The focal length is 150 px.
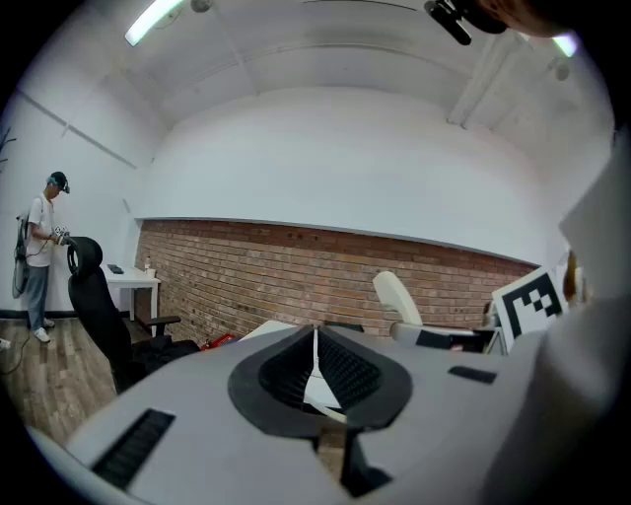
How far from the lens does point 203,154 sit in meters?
1.181

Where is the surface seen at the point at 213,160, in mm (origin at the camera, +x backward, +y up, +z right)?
(-1136, 895, -987)

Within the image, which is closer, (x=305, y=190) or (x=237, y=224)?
(x=305, y=190)

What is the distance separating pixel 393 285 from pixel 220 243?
1.338m

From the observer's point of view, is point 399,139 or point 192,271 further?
point 192,271

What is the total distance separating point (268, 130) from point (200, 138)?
3.269 feet

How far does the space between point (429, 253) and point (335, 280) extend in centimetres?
72.4

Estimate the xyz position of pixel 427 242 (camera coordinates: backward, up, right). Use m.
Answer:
(-0.856, 0.070, 0.746)

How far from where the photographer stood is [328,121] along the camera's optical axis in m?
1.025

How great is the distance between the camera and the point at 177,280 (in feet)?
3.820

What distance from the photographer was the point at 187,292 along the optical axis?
1128mm

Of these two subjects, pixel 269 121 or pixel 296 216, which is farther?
pixel 269 121

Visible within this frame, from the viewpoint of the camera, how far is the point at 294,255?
3.452 feet

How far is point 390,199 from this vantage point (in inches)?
34.24

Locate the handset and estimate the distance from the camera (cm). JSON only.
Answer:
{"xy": [398, 296], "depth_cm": 18.1}

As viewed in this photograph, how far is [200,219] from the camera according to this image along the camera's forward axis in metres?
1.082

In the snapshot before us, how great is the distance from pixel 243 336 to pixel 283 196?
1.098 m

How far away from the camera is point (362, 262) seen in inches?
38.98

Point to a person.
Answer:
(39, 252)
